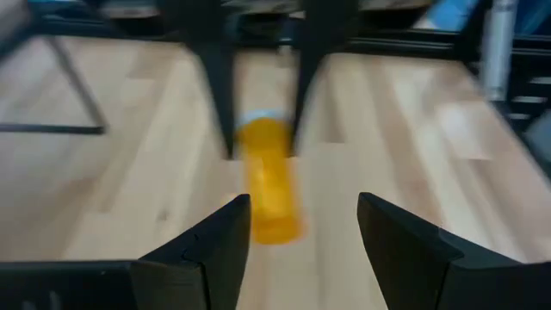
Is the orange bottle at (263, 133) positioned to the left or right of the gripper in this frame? Left.
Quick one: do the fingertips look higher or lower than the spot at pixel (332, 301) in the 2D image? Higher.
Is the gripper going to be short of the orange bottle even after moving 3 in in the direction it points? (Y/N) N.
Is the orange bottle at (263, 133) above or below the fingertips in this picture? Above.
